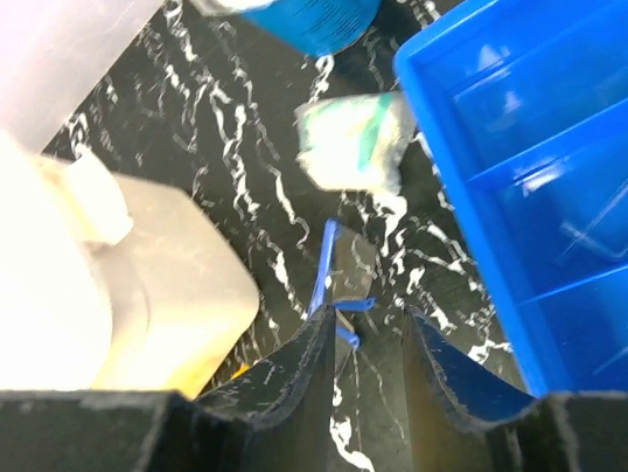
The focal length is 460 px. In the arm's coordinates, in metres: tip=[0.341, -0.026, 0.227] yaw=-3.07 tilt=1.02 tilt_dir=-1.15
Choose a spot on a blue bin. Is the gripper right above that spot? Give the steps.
Blue bin: pixel (577, 98)
Spot straight below the gripper: (512, 300)
Error right in the image ≈ 0.048 m
Error up in the image ≈ 0.138 m
Image right, in the arm's axes = (cos(yaw), sin(yaw)) = (cos(-3.07), sin(-3.07)) = (-0.997, -0.072)
Image up, in the arm's axes = (-sin(yaw), cos(yaw)) = (0.072, -0.997)
Move = error right * image right + error up * image up = 0.048 * (-0.997, -0.072) + 0.138 * (0.072, -0.997) = (-0.038, -0.141) m
Target = tip + move = (0.341, -0.026) + (-0.038, -0.141) = (0.303, -0.167) m
Distance to move = sqrt((-0.038)^2 + (-0.141)^2) = 0.146 m
Lined up (within 0.02 m)? 0.146 >= 0.02, so no
